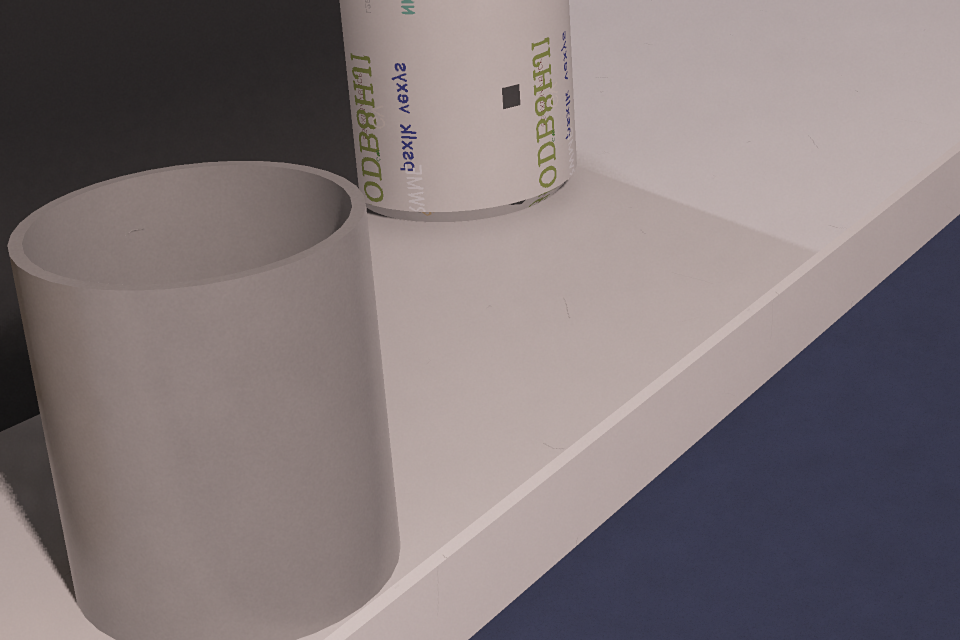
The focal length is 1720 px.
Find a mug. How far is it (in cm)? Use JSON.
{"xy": [212, 398], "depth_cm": 34.5}
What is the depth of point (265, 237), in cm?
40.7
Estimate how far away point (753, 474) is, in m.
1.822
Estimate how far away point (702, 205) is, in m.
0.596
